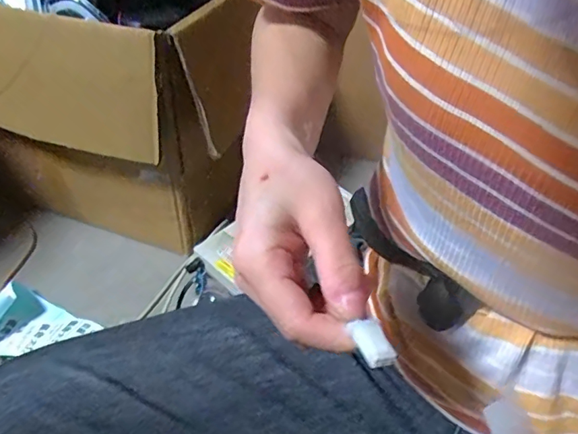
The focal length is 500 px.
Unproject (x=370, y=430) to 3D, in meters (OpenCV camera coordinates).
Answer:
(0.066, 0.172, 0.405)

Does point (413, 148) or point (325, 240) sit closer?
point (325, 240)

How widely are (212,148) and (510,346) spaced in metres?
0.587

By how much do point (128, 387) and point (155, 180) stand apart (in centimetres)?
57.9

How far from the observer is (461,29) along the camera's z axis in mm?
223

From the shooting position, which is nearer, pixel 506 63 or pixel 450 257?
pixel 506 63

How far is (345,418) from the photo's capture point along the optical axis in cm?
40.5

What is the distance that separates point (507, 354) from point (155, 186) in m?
0.721

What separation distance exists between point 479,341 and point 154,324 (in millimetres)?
251

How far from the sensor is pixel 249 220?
0.217 m

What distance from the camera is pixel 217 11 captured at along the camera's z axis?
0.750m

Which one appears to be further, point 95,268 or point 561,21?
point 95,268

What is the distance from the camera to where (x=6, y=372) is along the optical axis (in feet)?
1.246

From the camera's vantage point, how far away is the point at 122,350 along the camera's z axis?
39.4cm

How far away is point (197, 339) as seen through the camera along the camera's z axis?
0.404m

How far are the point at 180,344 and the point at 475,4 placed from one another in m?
0.315

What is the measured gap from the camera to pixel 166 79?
723 mm

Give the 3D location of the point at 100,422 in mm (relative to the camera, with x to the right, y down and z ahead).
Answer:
(-139, 152, 371)

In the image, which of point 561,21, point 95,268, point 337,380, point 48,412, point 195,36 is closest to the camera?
point 561,21

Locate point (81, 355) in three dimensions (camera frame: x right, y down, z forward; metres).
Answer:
(-0.161, 0.107, 0.389)

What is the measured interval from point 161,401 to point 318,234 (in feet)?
0.784

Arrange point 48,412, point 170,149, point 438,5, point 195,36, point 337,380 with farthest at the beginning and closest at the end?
point 170,149 > point 195,36 > point 337,380 > point 48,412 > point 438,5

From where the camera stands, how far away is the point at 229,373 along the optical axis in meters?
0.396
